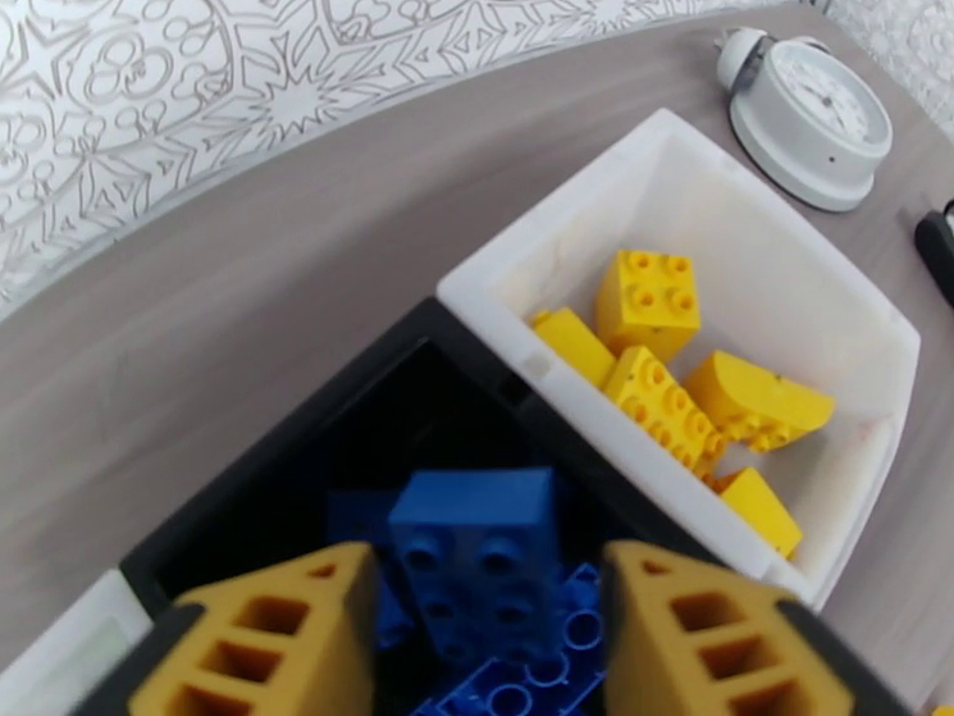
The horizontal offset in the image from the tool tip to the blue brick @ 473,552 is 3 millimetres to the left.
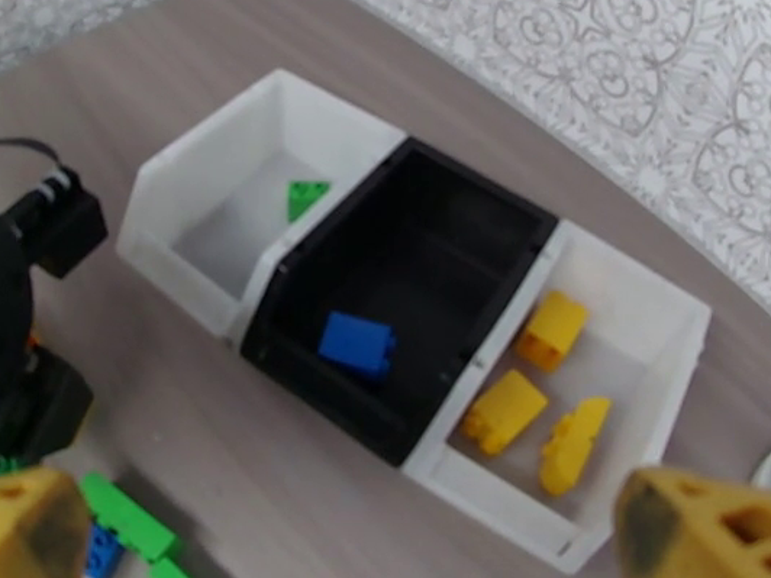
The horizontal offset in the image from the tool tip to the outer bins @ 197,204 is 123 millimetres to the left.
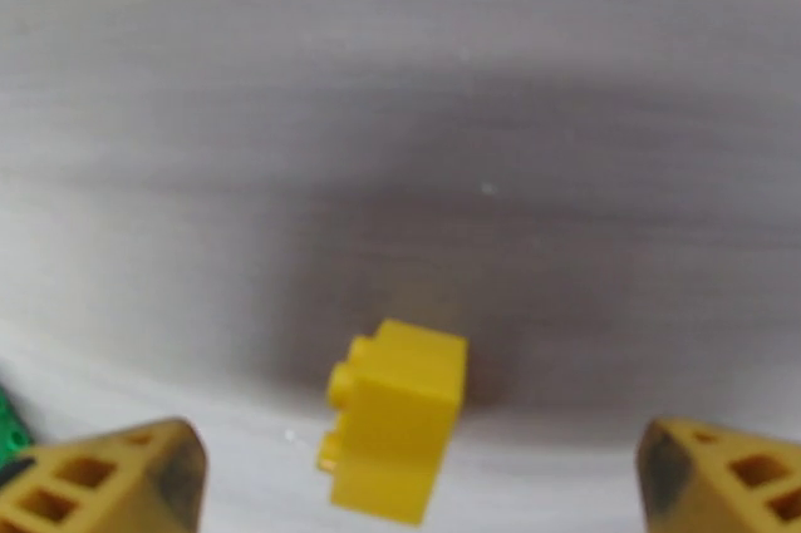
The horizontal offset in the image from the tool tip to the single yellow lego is 8 millimetres to the left.
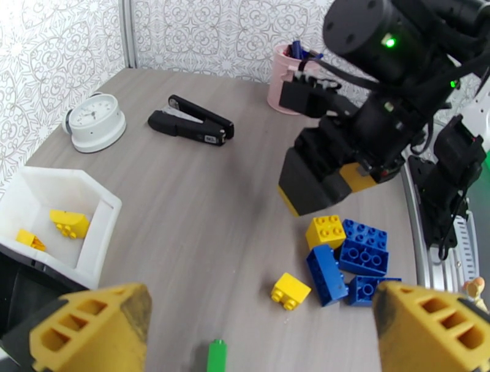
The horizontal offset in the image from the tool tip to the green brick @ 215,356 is 39 millimetres to the left.
